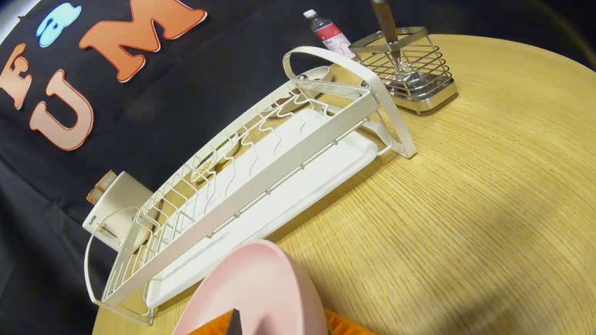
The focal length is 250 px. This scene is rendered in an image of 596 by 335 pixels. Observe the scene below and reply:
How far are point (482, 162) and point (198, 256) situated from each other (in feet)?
1.097

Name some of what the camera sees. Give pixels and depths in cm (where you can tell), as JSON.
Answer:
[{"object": "cream toaster", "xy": [118, 211], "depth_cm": 44.5}, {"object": "square metal wire basket", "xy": [408, 69]}, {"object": "spoon", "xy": [387, 32]}, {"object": "small bottle", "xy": [328, 32], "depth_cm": 52.8}]

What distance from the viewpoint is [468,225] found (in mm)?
145

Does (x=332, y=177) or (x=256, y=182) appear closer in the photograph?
(x=256, y=182)

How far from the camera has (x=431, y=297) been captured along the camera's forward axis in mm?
118

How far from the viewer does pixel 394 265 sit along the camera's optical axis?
0.492ft

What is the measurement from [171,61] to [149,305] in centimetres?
72.9

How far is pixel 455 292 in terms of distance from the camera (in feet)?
0.367

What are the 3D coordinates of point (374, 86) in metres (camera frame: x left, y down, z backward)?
(-0.061, -0.075, -0.183)

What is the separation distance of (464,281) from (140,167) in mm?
912

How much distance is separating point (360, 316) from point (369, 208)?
10.3cm

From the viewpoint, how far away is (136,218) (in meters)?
0.361

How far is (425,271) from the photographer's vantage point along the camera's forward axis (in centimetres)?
13.5

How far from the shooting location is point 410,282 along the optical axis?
0.438 feet

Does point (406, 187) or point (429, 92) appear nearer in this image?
point (406, 187)

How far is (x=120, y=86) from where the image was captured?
620mm

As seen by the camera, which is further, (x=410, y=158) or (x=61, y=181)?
(x=61, y=181)

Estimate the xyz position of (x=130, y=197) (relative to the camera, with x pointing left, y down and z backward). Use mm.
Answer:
(397, 68, -507)
